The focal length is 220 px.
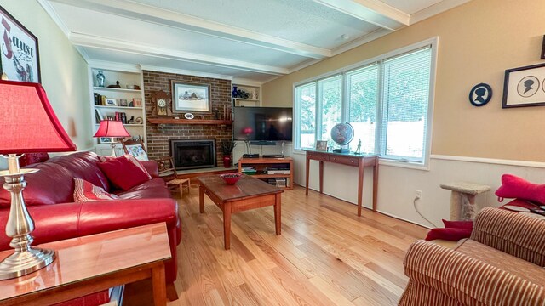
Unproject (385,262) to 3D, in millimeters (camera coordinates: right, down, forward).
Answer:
(925, 897, 1822)

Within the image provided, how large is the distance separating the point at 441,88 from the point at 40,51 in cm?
391

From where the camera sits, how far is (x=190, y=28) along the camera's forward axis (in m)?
2.61

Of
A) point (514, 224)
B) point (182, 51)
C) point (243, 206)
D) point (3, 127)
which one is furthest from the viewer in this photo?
point (182, 51)

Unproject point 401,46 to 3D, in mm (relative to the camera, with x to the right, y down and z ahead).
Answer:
(1517, -1257, 2615)

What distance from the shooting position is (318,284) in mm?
1572

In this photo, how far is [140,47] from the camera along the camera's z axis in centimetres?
332

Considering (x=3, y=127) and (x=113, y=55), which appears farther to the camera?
(x=113, y=55)

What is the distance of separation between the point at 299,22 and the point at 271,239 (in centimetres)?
247

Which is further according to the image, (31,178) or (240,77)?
(240,77)

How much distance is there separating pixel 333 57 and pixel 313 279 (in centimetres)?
315

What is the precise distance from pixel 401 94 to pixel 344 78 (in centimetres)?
92

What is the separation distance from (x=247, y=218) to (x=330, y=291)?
1.45 metres

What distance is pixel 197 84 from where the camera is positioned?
4.73m

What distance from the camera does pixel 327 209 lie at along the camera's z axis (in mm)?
3039

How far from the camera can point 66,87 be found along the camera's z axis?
2680 mm

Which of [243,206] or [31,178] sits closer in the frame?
[31,178]

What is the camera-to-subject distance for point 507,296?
0.63 meters

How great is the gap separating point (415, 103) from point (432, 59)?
469 mm

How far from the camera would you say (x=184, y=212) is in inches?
116

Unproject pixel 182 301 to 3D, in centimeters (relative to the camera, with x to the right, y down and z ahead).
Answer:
(-57, 95, 142)

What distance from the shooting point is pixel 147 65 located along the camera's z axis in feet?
13.8

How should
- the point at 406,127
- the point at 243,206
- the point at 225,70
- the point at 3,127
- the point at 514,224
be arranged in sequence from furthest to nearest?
the point at 225,70 → the point at 406,127 → the point at 243,206 → the point at 514,224 → the point at 3,127
